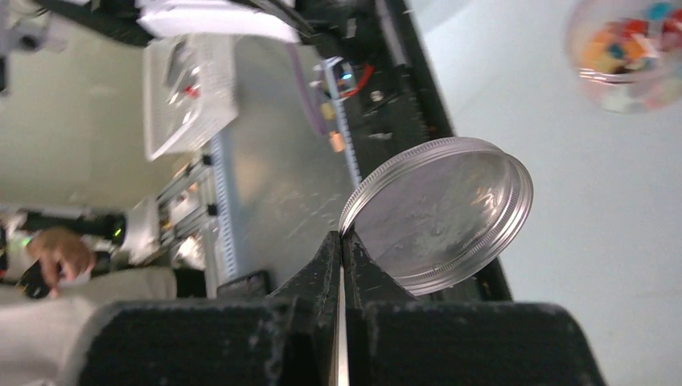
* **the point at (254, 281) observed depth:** 63.3 centimeters
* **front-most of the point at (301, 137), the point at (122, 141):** the point at (301, 137)
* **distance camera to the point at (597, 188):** 32.6 centimeters
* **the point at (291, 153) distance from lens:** 61.9 centimeters
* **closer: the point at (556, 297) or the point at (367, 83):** the point at (556, 297)
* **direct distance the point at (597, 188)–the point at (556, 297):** 11.3 centimeters
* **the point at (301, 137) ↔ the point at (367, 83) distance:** 15.4 centimeters
